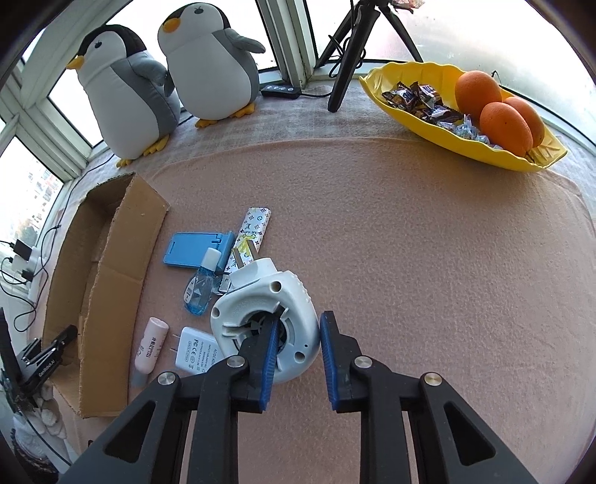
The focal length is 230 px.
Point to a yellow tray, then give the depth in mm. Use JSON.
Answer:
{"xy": [428, 126], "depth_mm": 153}

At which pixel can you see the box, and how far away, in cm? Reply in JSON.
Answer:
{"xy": [111, 261], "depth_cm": 15.8}

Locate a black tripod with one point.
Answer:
[346, 55]

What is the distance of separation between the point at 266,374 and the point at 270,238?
133 mm

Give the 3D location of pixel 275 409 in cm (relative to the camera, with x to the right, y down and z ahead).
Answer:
(-1.8, 11.0, 14.1)

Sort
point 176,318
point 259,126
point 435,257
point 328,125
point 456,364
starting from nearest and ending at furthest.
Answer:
point 456,364 → point 435,257 → point 176,318 → point 328,125 → point 259,126

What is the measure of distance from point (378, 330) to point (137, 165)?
0.45 meters

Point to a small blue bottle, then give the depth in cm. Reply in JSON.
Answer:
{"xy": [199, 288], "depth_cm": 16.8}

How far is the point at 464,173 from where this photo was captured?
183 millimetres

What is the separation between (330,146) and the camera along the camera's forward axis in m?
0.23

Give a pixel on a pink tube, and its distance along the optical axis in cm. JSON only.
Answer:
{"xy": [148, 346], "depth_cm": 16.0}

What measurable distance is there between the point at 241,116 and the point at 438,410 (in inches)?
15.02

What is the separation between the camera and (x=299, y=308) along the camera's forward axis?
10.8 centimetres

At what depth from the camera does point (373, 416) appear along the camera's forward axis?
5.2cm

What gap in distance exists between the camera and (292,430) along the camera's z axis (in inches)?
5.21

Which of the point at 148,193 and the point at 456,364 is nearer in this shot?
the point at 456,364

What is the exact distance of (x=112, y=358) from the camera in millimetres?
149

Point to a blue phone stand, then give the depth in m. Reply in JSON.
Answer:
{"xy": [194, 248], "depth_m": 0.202}

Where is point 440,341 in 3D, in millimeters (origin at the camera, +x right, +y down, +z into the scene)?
(102, 60, 136)

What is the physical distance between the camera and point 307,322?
4.26 inches

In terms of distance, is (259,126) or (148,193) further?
(259,126)

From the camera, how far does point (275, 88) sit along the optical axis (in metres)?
0.29

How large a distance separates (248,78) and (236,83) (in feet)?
0.06
